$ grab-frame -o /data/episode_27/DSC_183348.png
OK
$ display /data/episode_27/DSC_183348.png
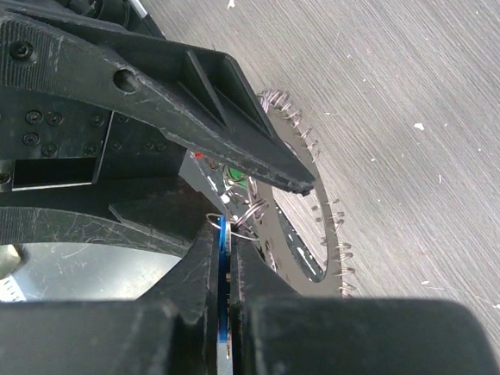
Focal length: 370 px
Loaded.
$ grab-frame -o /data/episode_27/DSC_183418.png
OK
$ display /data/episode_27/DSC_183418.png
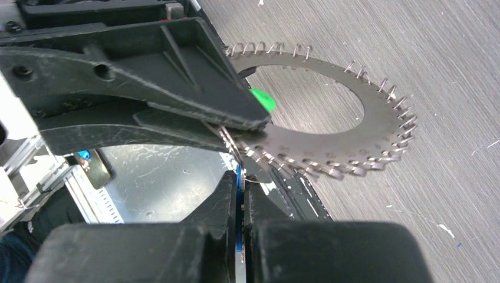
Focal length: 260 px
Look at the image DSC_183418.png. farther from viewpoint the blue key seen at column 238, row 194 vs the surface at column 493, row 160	The surface at column 493, row 160.
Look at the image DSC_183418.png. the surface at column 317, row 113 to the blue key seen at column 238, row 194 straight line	15.0 inches.
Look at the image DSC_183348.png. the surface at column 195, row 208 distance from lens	7.4 inches.
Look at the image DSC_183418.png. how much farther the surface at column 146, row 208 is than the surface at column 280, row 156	19.5 inches.
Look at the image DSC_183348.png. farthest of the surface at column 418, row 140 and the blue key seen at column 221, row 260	The surface at column 418, row 140.
